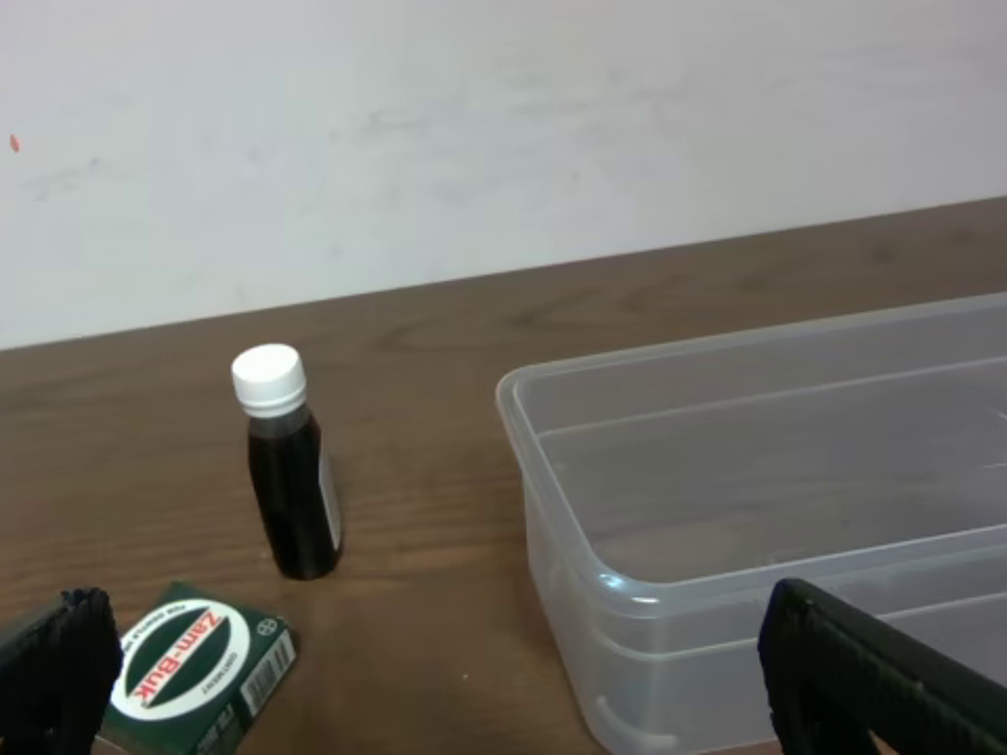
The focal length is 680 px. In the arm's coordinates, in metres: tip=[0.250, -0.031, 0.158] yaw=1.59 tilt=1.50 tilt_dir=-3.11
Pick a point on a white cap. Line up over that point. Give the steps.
White cap: pixel (269, 380)
Spot straight below the gripper: below the image
Error right in the image ≈ -0.072 m
Error up in the image ≈ 0.189 m
Image right, in the arm's axes = (cos(yaw), sin(yaw)) = (cos(1.59), sin(1.59)) = (-0.019, 1.000)
Image up, in the arm's axes = (-sin(yaw), cos(yaw)) = (-1.000, -0.019)
Move = error right * image right + error up * image up = -0.072 * (-0.019, 1.000) + 0.189 * (-1.000, -0.019) = (-0.188, -0.076) m
Goal = tip + move = (0.250, -0.031) + (-0.188, -0.076) = (0.062, -0.107) m
Distance to move = sqrt((-0.188)^2 + (-0.076)^2) = 0.203 m
Lined up before moving (within 0.02 m)? 0.203 >= 0.02, so no
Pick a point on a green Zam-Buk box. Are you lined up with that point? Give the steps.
Green Zam-Buk box: pixel (194, 665)
Spot straight below the gripper: below the image
Error right in the image ≈ -0.105 m
Error up in the image ≈ 0.113 m
Image right, in the arm's axes = (cos(yaw), sin(yaw)) = (cos(1.59), sin(1.59)) = (-0.019, 1.000)
Image up, in the arm's axes = (-sin(yaw), cos(yaw)) = (-1.000, -0.019)
Move = error right * image right + error up * image up = -0.105 * (-0.019, 1.000) + 0.113 * (-1.000, -0.019) = (-0.111, -0.107) m
Goal = tip + move = (0.250, -0.031) + (-0.111, -0.107) = (0.139, -0.138) m
Distance to move = sqrt((-0.111)^2 + (-0.107)^2) = 0.154 m
Lined up (within 0.02 m)? 0.154 >= 0.02, so no
